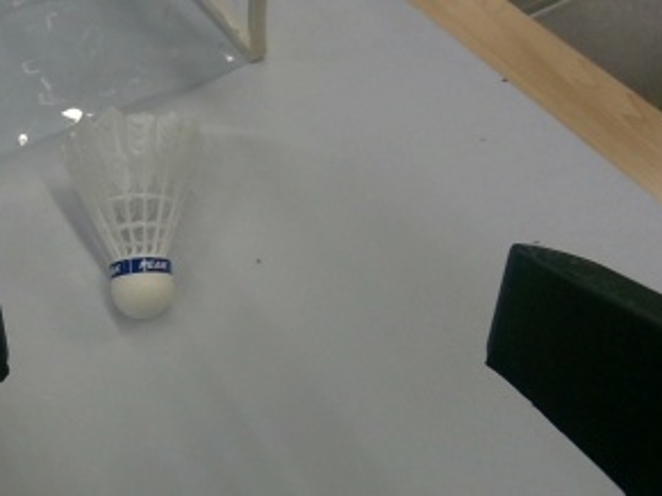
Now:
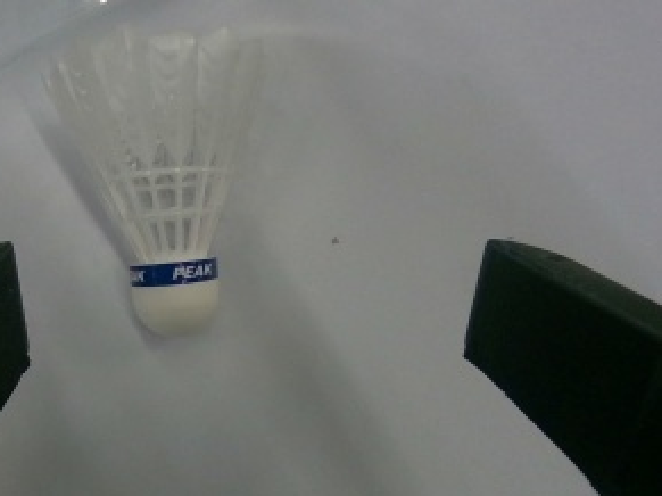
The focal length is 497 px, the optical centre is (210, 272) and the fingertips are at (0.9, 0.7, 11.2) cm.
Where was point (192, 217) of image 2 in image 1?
[153, 227]
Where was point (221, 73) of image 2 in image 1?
[171, 137]
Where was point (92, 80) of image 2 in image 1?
[90, 139]
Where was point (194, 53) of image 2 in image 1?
[154, 124]
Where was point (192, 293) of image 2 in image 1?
[153, 280]
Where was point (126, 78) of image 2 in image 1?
[112, 136]
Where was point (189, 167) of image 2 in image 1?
[151, 194]
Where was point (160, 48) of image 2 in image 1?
[133, 121]
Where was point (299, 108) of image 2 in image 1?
[232, 177]
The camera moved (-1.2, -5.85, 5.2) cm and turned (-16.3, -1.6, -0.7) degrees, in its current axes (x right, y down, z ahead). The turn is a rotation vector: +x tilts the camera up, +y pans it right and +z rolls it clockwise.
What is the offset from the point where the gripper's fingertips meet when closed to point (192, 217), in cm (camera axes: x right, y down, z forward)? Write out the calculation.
Match in image 1: (153, 227)
Lens distortion: small
Corrected for the turn = (153, 227) rotated by (16.3, 1.6, 0.7) degrees = (165, 76)
Disparity in y = 76 - 217 = -141 px
Pixels from centre = 76 - 272 = -196 px
Depth = (focal length × move down - pixels from centre × move ahead) / disparity = (497 × (-5.85) - (-196) × 5.2) / (-141) = (-2907.45 - (-1019.2)) / (-141) = -1888.25 / (-141) = 13.4 cm
Right of the camera = (x - centre x) × depth / focal length = (192 - 210) × 13.4 / 497 = -0.5 cm
Down from the camera = (y - centre y) × depth / focal length = (217 - 272) × 13.4 / 497 = -1.5 cm
Offset = (right, down, depth) - fingertips = (-0.5, -1.5, 13.4) - (0.9, 0.7, 11.2) = (-1.4, -2.2, 2.2) cm
Between the fingers? no
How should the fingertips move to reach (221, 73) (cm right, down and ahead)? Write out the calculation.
Match in image 1: (171, 137)
Lens distortion: small
Corrected for the turn = (171, 137) rotated by (16.3, 1.6, 0.7) degrees = (184, -33)
Disparity in y = -33 - 73 = -106 px
Pixels from centre = -33 - 272 = -305 px
Depth = (focal length × move down - pixels from centre × move ahead) / disparity = (497 × (-5.85) - (-305) × 5.2) / (-106) = (-2907.45 - (-1586)) / (-106) = -1321.45 / (-106) = 12.5 cm
Right of the camera = (x - centre x) × depth / focal length = (221 - 210) × 12.5 / 497 = 0.3 cm
Down from the camera = (y - centre y) × depth / focal length = (73 - 272) × 12.5 / 497 = -5.0 cm
Offset = (right, down, depth) - fingertips = (0.3, -5.0, 12.5) - (0.9, 0.7, 11.2) = (-0.6, -5.7, 1.3) cm
Between the fingers? no
